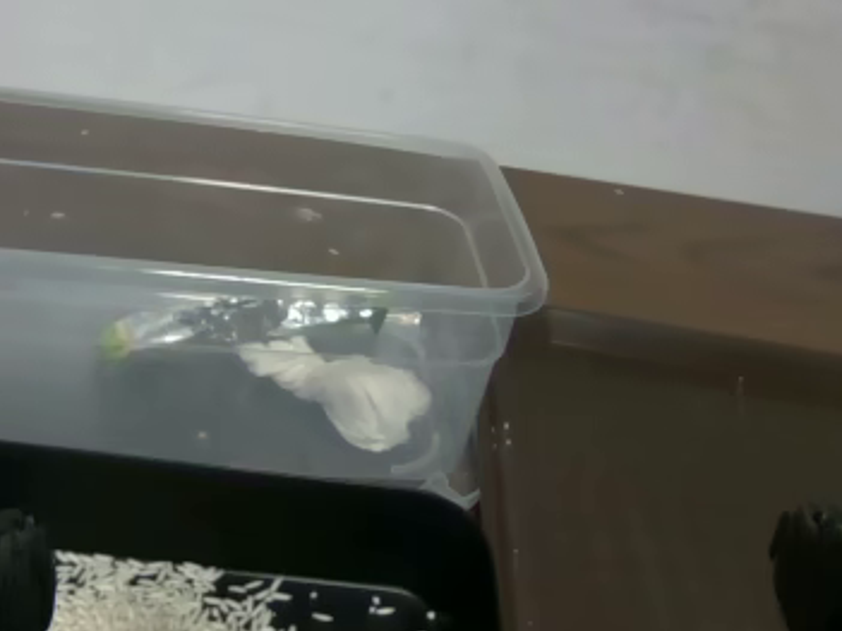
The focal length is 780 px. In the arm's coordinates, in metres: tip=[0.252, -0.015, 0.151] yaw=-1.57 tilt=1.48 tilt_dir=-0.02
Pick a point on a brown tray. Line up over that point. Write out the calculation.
Brown tray: pixel (668, 435)
Where the gripper would land: below the image
Offset right in the image ≈ 0.158 m
Offset up in the image ≈ 0.215 m
Image right, in the arm's axes = (cos(yaw), sin(yaw)) = (cos(-1.57), sin(-1.57)) = (0.001, -1.000)
Image up, in the arm's axes = (-sin(yaw), cos(yaw)) = (1.000, 0.001)
Move = offset right * image right + offset up * image up = 0.158 * (0.001, -1.000) + 0.215 * (1.000, 0.001) = (0.215, -0.158) m
Goal = tip + move = (0.252, -0.015) + (0.215, -0.158) = (0.467, -0.173) m
Length of the move = sqrt(0.215^2 + (-0.158)^2) = 0.267 m
Lined up before the move (within 0.02 m)? 0.267 >= 0.02, so no
